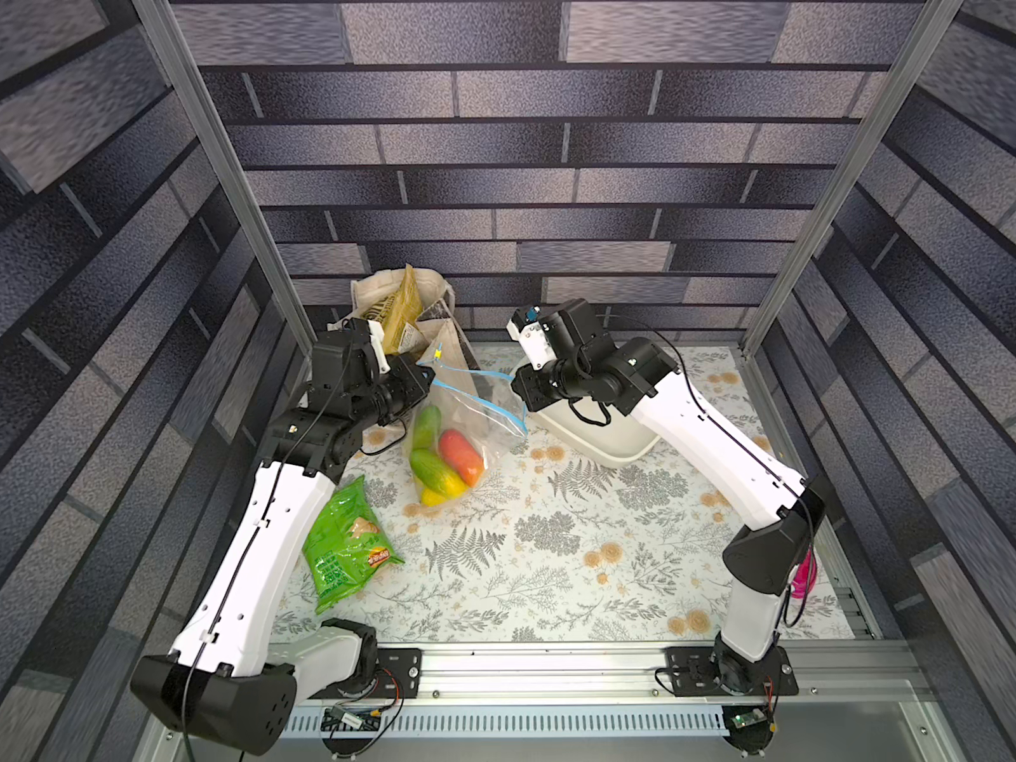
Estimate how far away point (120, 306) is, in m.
0.656
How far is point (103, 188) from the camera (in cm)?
62.6
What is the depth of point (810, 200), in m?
0.969
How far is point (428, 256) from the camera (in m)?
1.069
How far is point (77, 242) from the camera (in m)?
0.586
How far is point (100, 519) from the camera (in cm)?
62.6
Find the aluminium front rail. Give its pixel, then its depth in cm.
(613, 705), 73.1 cm
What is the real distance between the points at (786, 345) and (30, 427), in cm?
137.4
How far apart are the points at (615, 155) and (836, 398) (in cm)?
66.7
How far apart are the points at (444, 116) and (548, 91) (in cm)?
19.3
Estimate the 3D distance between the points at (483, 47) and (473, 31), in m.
0.026
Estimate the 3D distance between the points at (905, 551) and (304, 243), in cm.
130.5
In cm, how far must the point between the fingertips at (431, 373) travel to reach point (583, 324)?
27.2
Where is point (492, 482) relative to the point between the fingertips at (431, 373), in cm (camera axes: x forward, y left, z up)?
26.2, -8.7, -22.4
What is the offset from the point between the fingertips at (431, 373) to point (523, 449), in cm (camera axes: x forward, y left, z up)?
30.9, -15.5, -16.1
